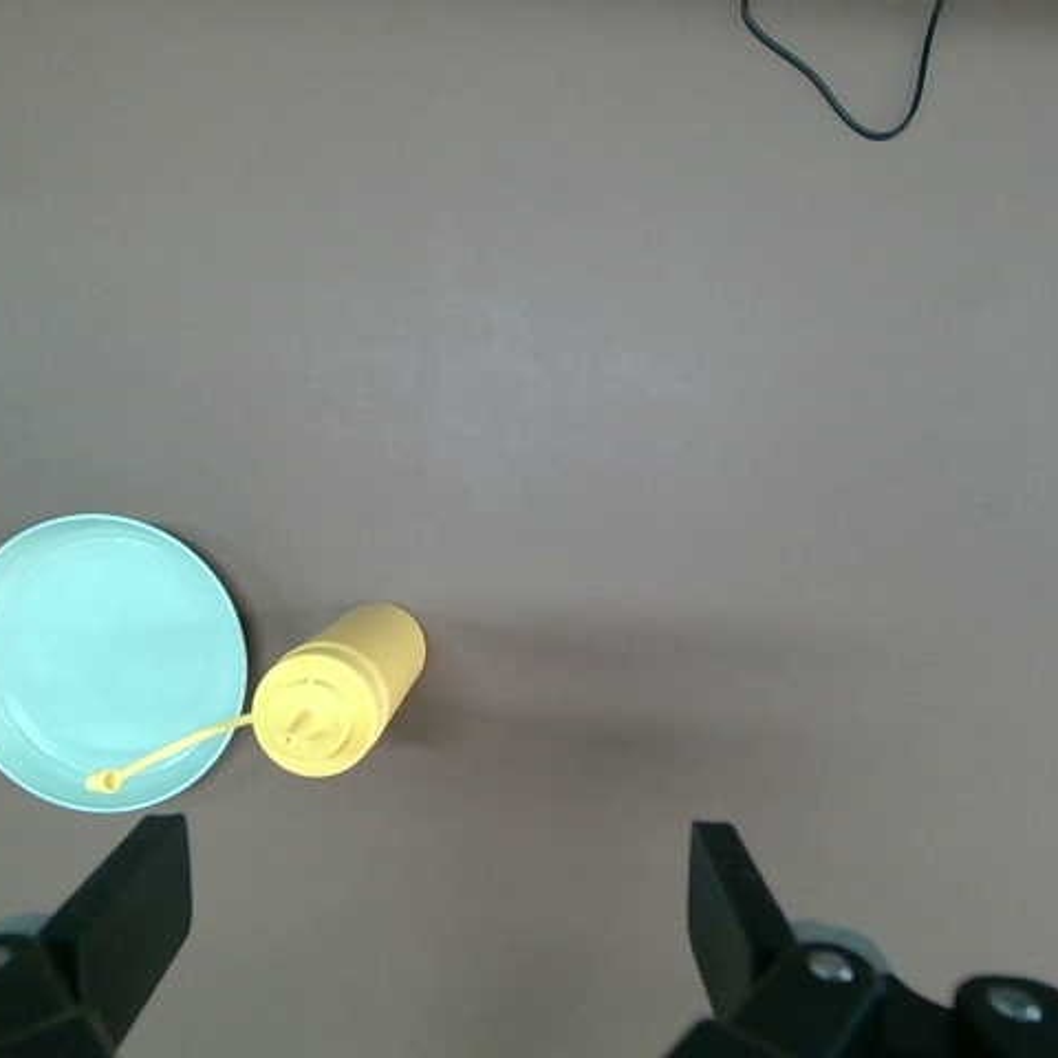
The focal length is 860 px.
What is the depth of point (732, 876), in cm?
12.7
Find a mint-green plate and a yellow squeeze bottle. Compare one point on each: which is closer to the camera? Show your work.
Mint-green plate: pixel (98, 651), depth ~ 57.4 cm
Yellow squeeze bottle: pixel (325, 704), depth ~ 40.0 cm
Depths: 40.0 < 57.4
Answer: yellow squeeze bottle
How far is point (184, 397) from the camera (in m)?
0.57
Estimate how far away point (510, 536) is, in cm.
56.6
